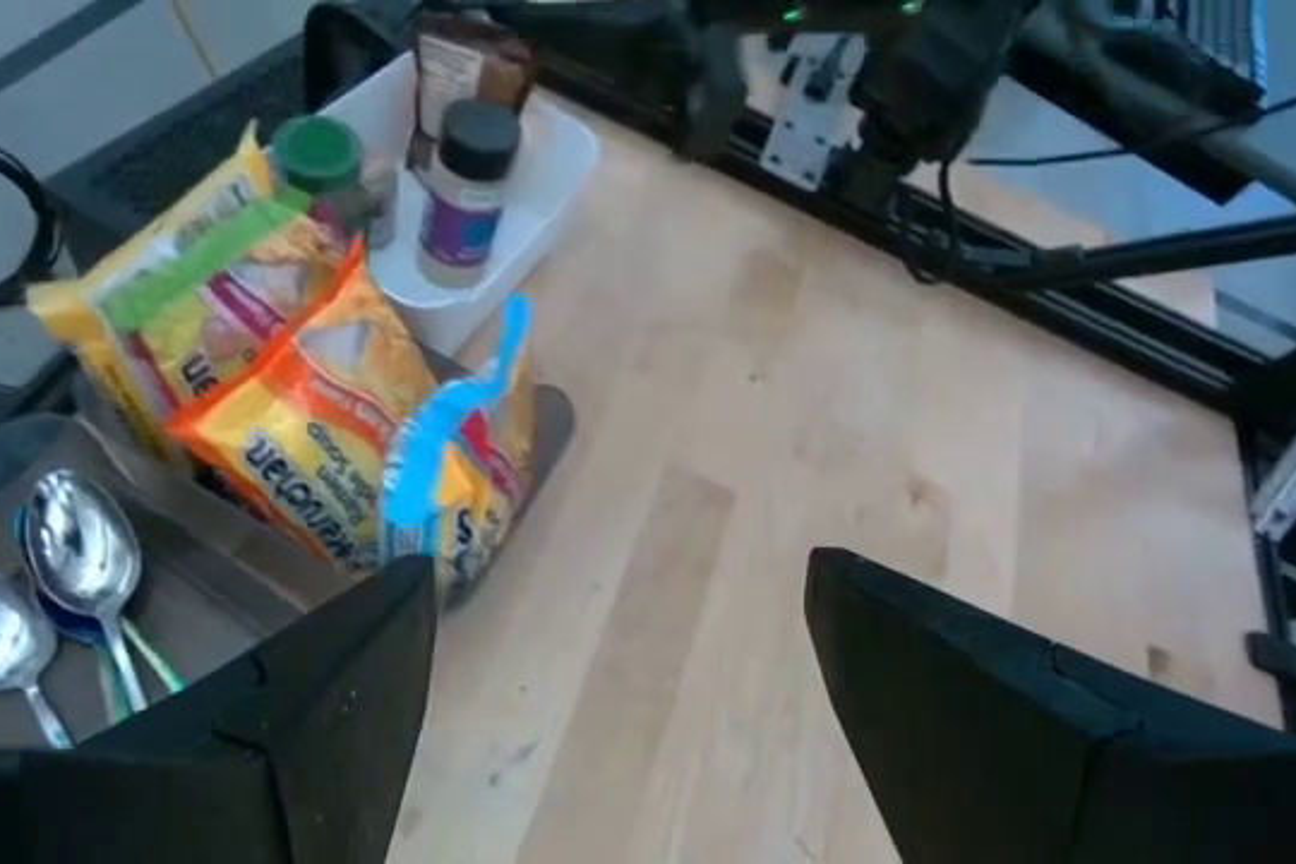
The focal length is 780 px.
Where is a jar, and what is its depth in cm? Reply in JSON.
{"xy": [481, 128], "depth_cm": 42.5}
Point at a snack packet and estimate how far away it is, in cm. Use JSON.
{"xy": [289, 428], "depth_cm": 32.5}
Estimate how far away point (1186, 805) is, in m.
0.050
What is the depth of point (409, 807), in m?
0.352
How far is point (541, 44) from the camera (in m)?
0.353
